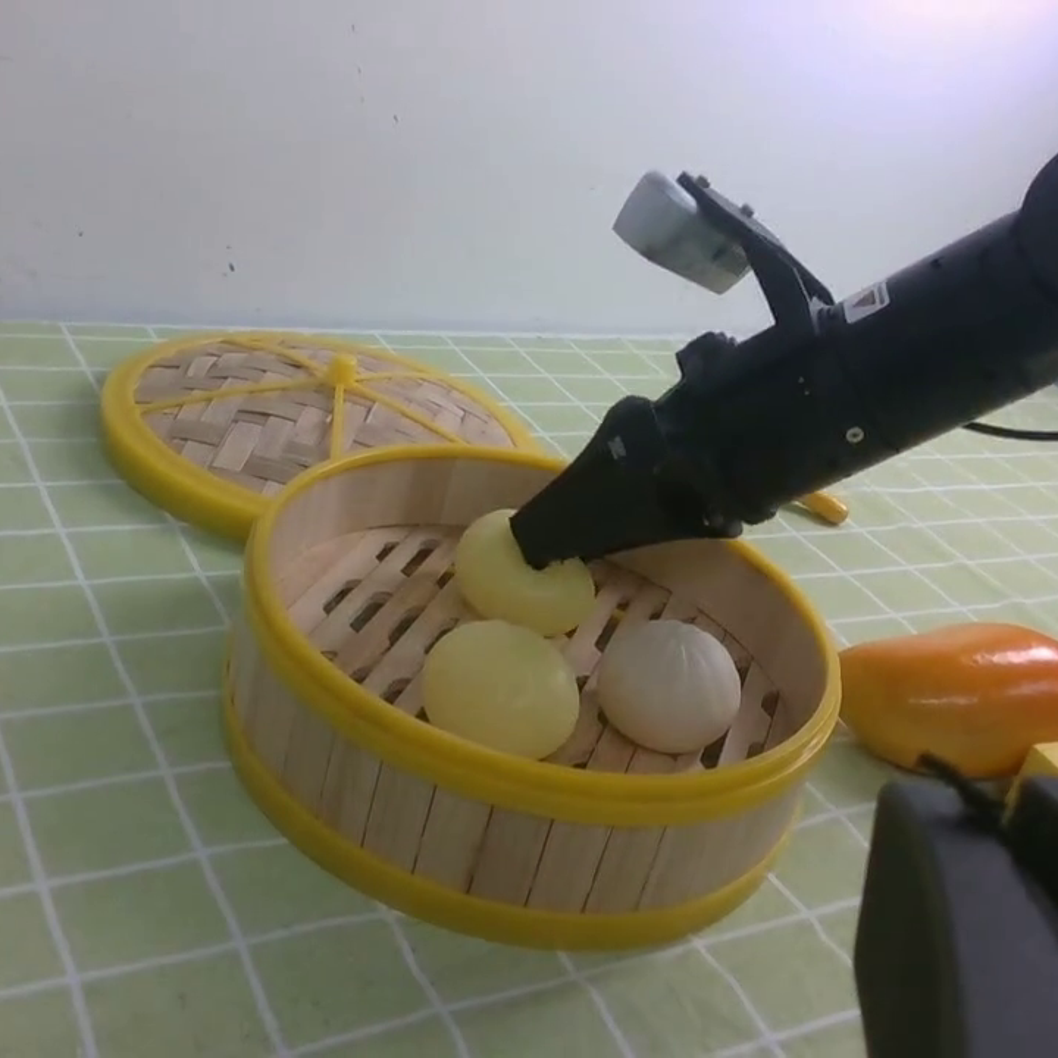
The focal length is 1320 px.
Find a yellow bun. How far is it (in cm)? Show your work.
Position in the image: (516, 592)
Endpoints: (461, 538), (579, 622)
Size in the image = sqrt((579 - 461)^2 + (622 - 538)^2) = 145 px
Real size: about 5.7 cm
Depth = focal length * real size / size in the image = 1320 * 5.7 / 145 = 51.9 cm
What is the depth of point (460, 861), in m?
0.405
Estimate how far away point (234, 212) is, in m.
0.764
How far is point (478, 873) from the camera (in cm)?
40.5
